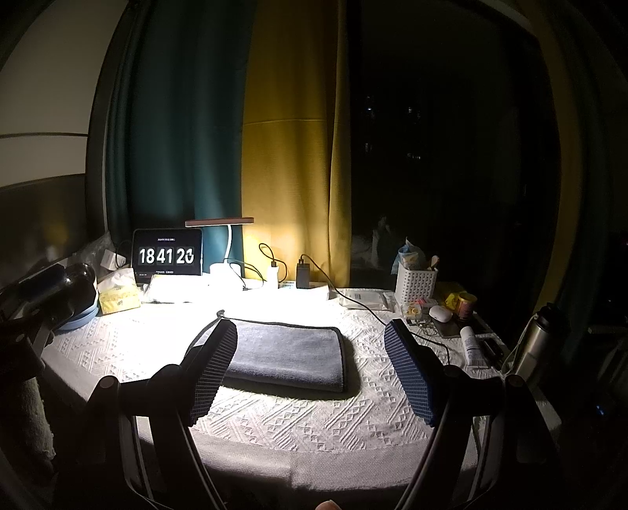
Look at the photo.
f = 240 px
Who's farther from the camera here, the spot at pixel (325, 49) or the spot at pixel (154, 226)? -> spot at pixel (154, 226)
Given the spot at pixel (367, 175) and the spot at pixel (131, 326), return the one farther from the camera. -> spot at pixel (367, 175)
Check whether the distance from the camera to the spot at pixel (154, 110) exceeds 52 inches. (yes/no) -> no
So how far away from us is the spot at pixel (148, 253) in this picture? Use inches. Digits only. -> 25.0
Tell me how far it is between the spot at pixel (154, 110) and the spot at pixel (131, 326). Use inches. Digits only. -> 25.9
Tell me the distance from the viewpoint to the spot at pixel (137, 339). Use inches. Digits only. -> 15.8
